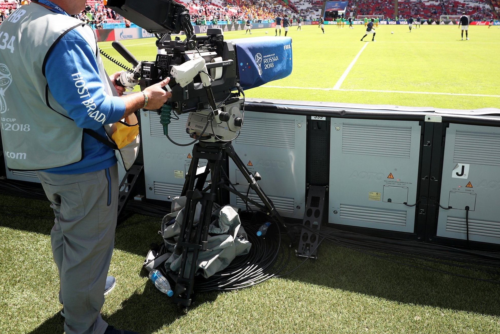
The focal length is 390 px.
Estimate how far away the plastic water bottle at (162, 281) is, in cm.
273.4
